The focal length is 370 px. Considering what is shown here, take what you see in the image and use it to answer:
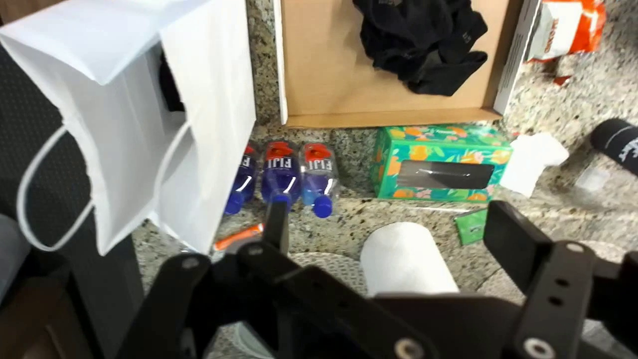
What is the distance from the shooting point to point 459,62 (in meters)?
0.605

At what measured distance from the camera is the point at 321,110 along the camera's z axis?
25.93 inches

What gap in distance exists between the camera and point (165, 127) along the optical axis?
584mm

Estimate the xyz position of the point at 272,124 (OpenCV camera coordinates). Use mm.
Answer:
(-89, -101, 666)

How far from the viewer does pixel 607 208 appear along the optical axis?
73.5cm

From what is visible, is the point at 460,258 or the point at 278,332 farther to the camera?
the point at 460,258

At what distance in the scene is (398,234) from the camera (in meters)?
0.650

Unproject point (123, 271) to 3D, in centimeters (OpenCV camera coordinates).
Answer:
(-98.0, 45.7, 181.5)

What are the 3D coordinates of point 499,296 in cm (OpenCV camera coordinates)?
(38.9, 25.5, 80.2)

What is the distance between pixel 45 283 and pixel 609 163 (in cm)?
217.6

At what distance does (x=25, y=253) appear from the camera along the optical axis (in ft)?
5.373

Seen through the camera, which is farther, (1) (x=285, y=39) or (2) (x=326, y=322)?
(1) (x=285, y=39)

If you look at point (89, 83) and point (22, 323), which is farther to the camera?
point (22, 323)

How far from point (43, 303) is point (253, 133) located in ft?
5.258

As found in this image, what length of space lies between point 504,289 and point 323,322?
0.840 meters

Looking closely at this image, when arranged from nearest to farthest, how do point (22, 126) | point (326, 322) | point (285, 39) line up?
1. point (326, 322)
2. point (285, 39)
3. point (22, 126)

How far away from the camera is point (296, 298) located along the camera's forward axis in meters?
0.087

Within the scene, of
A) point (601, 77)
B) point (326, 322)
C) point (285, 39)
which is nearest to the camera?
point (326, 322)

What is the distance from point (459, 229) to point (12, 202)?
1.846 meters

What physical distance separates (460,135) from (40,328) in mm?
1867

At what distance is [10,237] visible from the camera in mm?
1583

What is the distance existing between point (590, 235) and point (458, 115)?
0.381 m

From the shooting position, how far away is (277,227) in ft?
0.435
